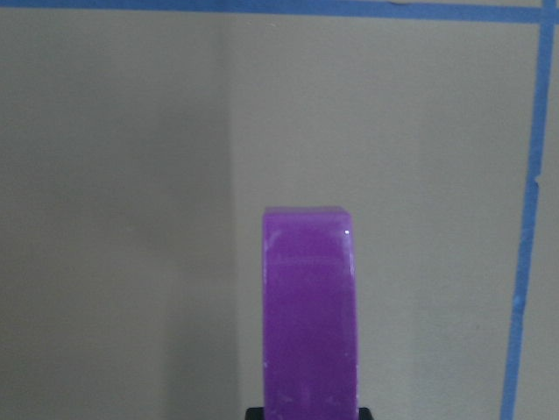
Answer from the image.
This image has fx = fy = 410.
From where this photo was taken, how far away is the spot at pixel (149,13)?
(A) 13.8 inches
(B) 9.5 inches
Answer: (B)
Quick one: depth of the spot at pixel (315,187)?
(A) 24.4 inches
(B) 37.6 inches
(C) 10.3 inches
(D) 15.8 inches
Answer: (C)
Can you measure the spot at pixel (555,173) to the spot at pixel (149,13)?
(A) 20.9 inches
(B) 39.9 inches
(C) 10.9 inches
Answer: (C)
